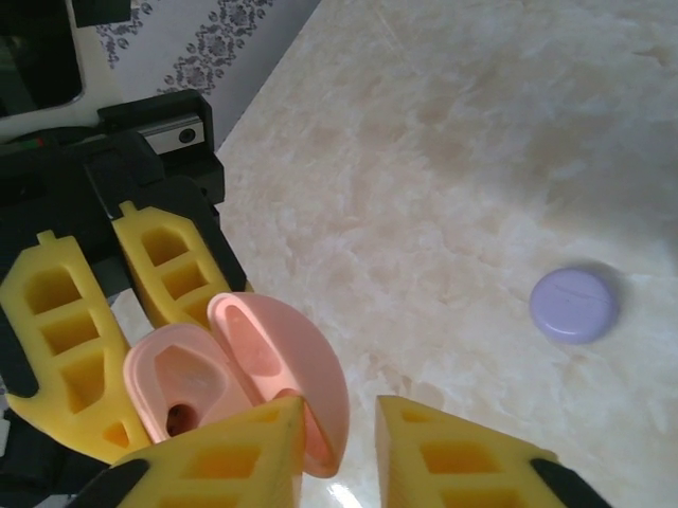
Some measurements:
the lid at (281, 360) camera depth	94 mm.
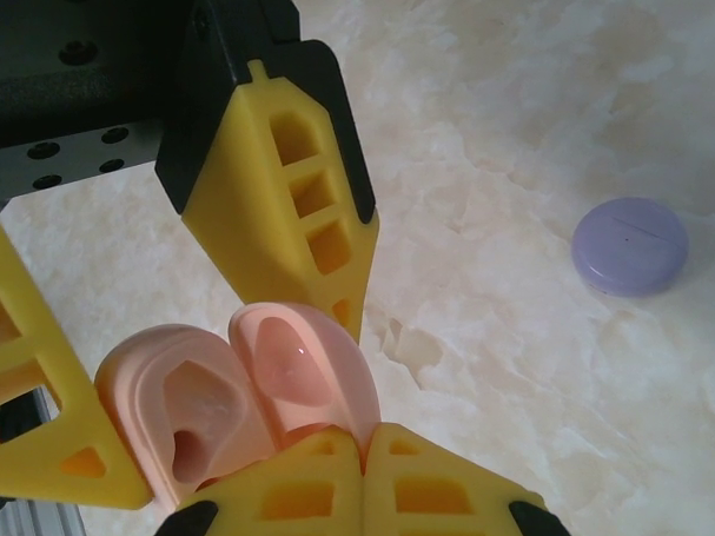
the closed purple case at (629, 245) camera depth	215 mm.
